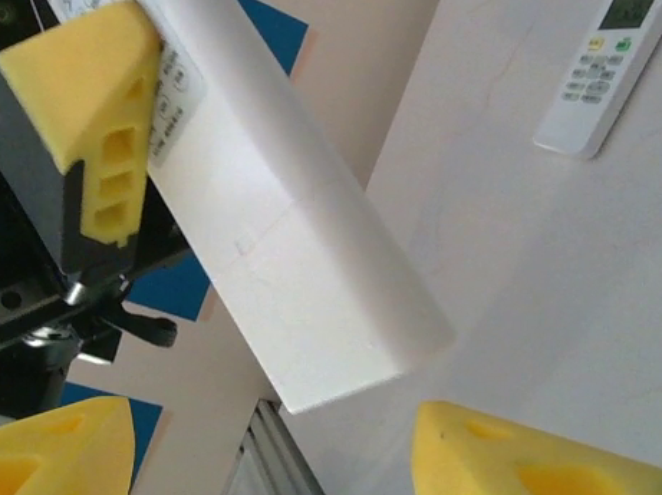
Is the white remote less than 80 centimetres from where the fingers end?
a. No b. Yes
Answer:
b. Yes
